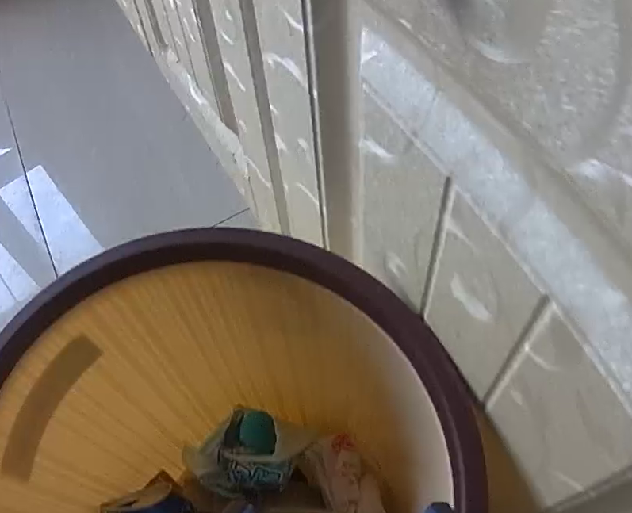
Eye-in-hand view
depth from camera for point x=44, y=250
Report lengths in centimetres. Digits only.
61.5
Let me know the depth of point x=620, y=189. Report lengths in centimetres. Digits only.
10.7
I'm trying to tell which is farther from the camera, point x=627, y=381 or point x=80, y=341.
point x=80, y=341
